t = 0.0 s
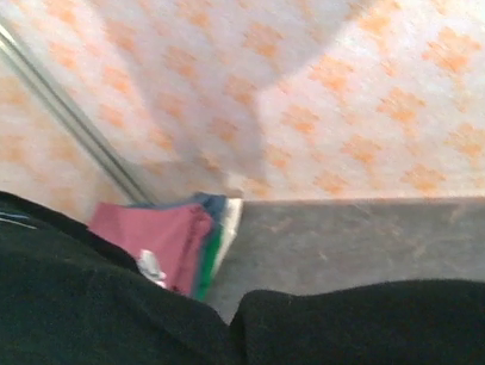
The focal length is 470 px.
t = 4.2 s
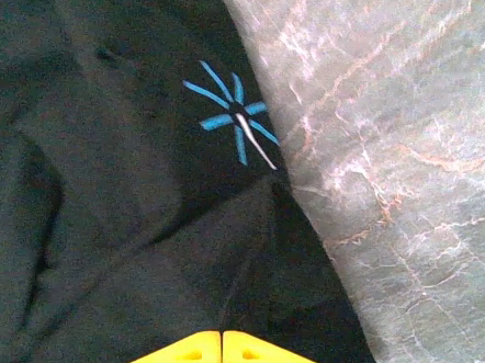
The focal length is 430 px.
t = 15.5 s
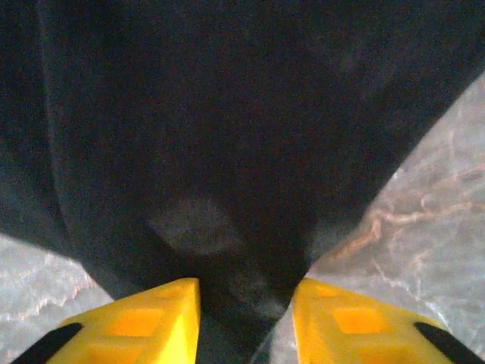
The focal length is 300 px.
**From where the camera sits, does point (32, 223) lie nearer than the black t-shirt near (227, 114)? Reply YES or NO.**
NO

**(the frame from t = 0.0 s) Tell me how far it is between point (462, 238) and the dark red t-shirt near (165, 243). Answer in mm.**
408 mm

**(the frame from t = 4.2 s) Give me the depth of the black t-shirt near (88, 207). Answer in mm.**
239 mm

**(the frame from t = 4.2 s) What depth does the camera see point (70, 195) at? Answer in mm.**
256 mm

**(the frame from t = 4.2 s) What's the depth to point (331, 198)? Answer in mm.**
193 mm

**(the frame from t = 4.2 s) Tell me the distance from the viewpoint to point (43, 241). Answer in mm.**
261 mm

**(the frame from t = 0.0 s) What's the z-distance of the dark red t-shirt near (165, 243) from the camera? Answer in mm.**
685 mm

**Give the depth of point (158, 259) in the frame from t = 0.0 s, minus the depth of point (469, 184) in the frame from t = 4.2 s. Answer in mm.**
507 mm

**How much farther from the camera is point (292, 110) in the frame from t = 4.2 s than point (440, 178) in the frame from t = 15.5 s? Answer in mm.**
127 mm

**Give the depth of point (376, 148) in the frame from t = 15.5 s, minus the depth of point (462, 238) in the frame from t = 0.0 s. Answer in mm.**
-498 mm

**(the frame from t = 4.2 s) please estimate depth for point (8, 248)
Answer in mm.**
262 mm

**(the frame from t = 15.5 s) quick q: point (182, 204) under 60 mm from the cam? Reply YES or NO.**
NO

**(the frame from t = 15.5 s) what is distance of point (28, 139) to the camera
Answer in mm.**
96 mm

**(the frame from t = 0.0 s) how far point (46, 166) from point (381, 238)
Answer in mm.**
577 mm

